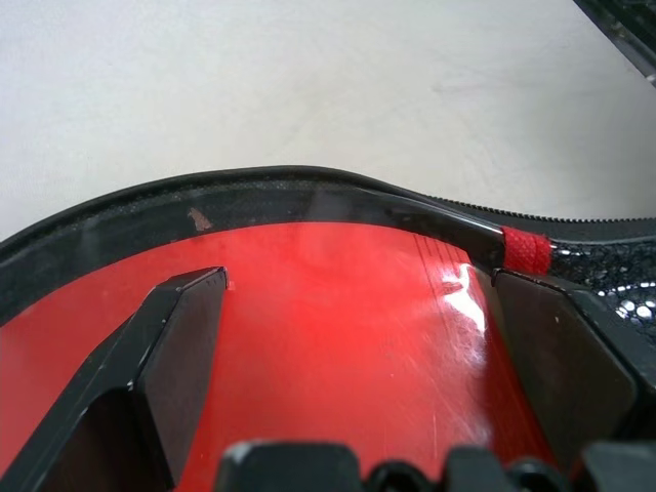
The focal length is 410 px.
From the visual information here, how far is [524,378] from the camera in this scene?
0.292ft

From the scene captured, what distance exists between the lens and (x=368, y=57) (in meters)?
0.184

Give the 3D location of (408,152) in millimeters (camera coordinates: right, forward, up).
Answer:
(30, 150, 36)

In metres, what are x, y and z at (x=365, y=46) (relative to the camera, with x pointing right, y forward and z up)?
(0.018, 0.189, 0.096)

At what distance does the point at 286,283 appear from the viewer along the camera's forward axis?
0.352 feet

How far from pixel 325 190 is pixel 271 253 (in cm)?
2.3

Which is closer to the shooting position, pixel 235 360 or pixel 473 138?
pixel 235 360

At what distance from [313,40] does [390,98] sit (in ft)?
0.178

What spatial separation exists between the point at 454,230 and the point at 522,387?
4.2 cm

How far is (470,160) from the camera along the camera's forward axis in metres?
0.148

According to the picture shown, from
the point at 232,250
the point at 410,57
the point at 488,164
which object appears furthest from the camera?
the point at 410,57

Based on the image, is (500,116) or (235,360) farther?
(500,116)

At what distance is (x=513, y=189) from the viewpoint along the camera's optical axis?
140 millimetres

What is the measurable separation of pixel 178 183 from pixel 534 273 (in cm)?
9.7

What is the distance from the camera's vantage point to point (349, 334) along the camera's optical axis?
0.328 feet

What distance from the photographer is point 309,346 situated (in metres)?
0.098

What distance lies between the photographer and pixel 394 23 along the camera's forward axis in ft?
0.659

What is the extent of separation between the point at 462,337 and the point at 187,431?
0.065 m

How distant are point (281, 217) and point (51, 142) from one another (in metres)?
0.097

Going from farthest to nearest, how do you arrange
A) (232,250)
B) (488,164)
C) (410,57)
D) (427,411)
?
(410,57), (488,164), (232,250), (427,411)

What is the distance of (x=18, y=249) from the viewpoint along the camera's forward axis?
103mm

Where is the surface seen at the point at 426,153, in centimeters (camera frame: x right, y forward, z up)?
(3.7, 15.0, 3.6)
